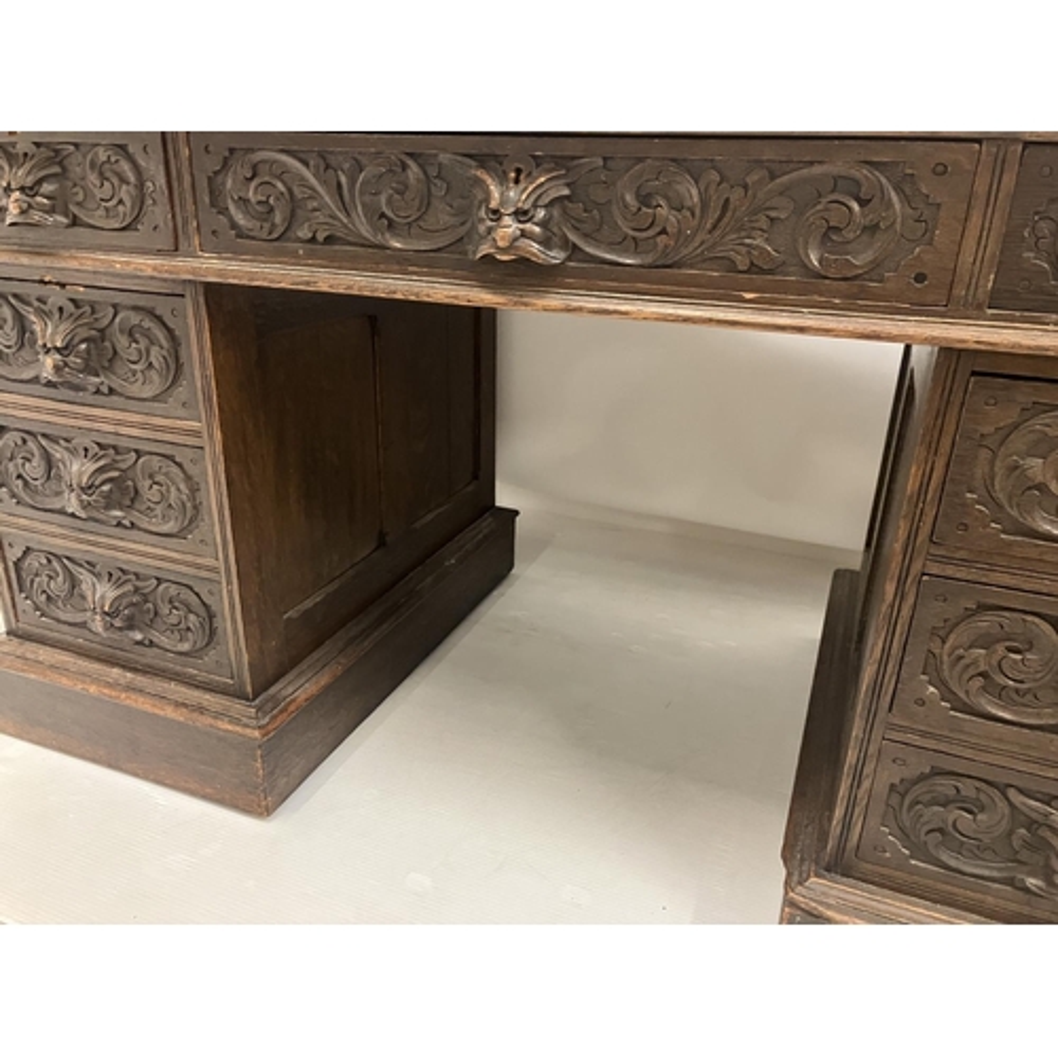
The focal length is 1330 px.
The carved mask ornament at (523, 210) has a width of 8.0 cm.
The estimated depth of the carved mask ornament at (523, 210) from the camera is 99.5 cm.
